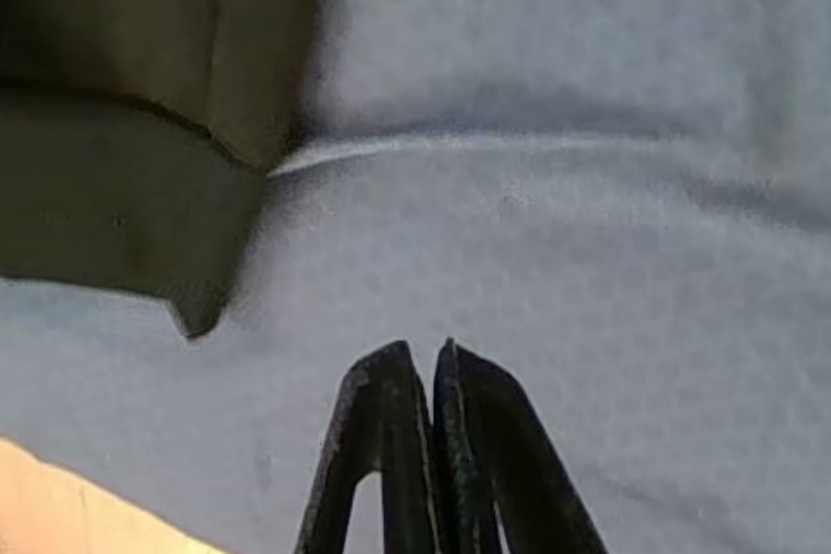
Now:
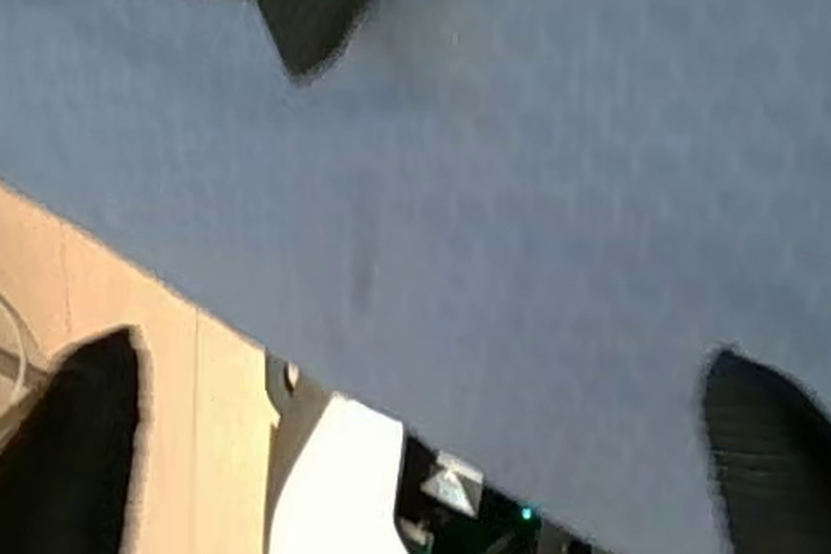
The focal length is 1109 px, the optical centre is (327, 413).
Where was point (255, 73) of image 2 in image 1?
[177, 346]
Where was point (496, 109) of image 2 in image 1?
[306, 345]
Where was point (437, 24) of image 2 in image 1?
[268, 304]
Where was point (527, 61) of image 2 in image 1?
[314, 317]
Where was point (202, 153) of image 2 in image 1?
[156, 402]
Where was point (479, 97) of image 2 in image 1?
[296, 340]
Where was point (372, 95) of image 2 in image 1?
[243, 348]
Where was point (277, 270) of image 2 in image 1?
[211, 473]
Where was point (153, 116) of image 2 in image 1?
[126, 382]
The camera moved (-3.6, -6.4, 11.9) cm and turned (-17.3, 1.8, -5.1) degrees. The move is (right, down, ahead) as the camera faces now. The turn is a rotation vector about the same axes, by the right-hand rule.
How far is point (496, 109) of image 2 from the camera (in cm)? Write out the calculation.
Match in image 1: (306, 345)
Lens distortion: small
With the camera's turn undone = (306, 345) rotated by (17.3, -1.8, 5.1) degrees = (291, -12)
Shift in x = 291 - 496 = -205 px
Pixels from centre = 291 - 327 = -36 px
Depth = (focal length · move right - pixels from centre · move ahead) / shift = (1109 · (-3.6) - (-36) · 11.9) / (-205) = (-3992.4 - (-428.4)) / (-205) = -3564 / (-205) = 17.4 cm
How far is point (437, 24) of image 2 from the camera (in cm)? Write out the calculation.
Match in image 1: (268, 304)
Lens distortion: small
With the camera's turn undone = (268, 304) rotated by (17.3, -1.8, 5.1) degrees = (253, -63)
Shift in x = 253 - 437 = -184 px
Pixels from centre = 253 - 327 = -74 px
Depth = (focal length · move right - pixels from centre · move ahead) / shift = (1109 · (-3.6) - (-74) · 11.9) / (-184) = (-3992.4 - (-880.6)) / (-184) = -3111.8 / (-184) = 16.9 cm
